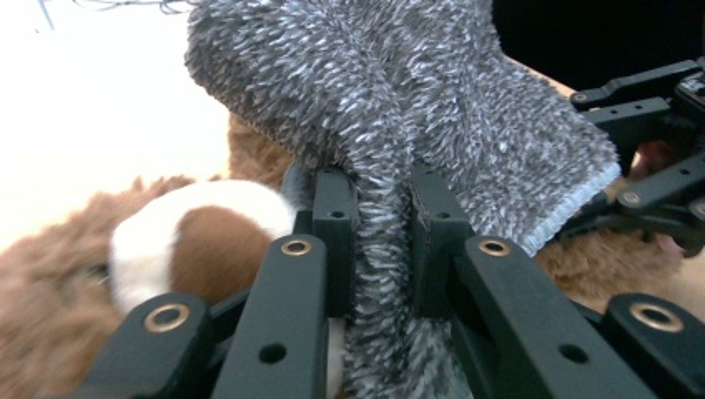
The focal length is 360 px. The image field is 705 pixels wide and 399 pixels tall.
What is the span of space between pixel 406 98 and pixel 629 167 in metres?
0.154

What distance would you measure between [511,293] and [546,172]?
83mm

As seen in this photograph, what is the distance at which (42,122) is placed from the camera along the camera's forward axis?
0.840 feet

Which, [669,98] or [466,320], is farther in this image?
[669,98]

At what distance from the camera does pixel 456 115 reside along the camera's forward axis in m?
0.118

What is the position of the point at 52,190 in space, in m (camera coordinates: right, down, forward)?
(-0.183, -0.006, 0.217)

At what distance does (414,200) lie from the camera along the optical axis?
0.304 feet

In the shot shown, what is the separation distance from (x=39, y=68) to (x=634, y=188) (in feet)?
1.382

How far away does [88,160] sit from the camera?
23.8cm

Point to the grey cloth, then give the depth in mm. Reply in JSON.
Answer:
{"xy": [431, 107], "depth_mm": 113}

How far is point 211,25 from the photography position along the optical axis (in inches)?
3.97

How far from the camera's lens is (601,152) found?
0.144 metres

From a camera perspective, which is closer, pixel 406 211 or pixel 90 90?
pixel 406 211

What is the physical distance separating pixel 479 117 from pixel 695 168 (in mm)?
93

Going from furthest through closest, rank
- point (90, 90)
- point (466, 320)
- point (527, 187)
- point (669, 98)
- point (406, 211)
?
point (90, 90) → point (669, 98) → point (527, 187) → point (406, 211) → point (466, 320)

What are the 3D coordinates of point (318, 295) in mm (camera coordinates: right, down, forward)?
(-6, 16, 62)

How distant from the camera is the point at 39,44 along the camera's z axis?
32.6cm

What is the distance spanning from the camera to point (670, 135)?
0.559ft
